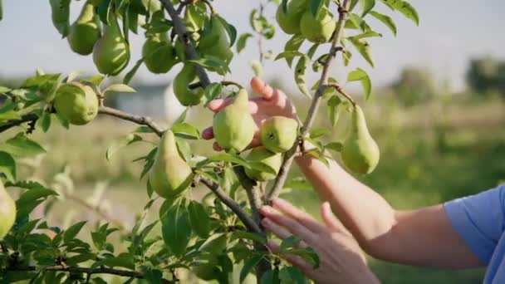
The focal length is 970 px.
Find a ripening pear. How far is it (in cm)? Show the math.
Position in the image: (360, 146)
Opposite edges: (356, 105), (362, 173)
Size in pixels = √((362 - 356)² + (173 - 105)²) = 68 px
Physical size ≈ 10.0 cm
Depth = focal length · physical size / size in pixels = 970 · 10.0 / 68 = 142.6 cm
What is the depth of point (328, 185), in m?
1.548
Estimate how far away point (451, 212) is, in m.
1.712
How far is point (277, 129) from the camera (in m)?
1.289
